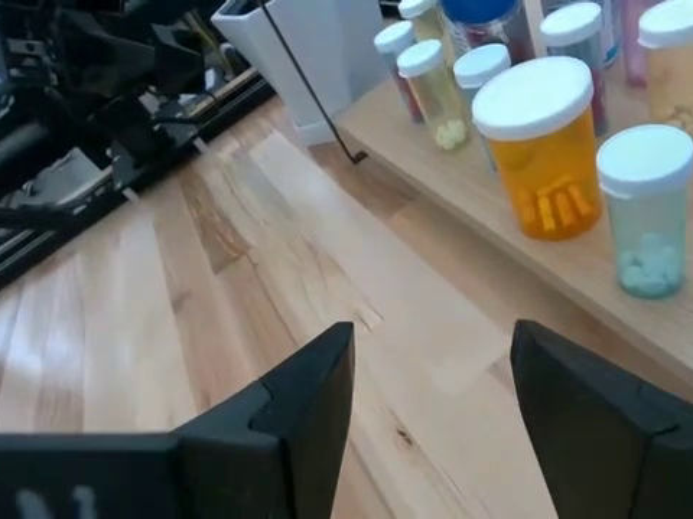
In this photo, does pixel column 159, row 133 lie less than 27 cm from the point the shot was taken from? Format: JSON

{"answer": false}

In this photo, does pixel column 10, row 162 lie less than 50 cm from the point the shot was taken from? Format: JSON

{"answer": false}

In this photo, does pixel column 644, row 29 lie less than 11 cm from the point the shot was taken from? Format: JSON

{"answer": false}

In this photo, does pixel column 259, row 61 lie less than 60 cm from the point the shot was taken from? Format: JSON

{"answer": true}

In this photo, does pixel column 417, row 451 lie less than 44 cm from the point the shot was taken from? Format: JSON

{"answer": true}

In this photo, does pixel column 680, row 146 lie less than 10 cm from the point the shot was taken from? Format: JSON

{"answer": false}

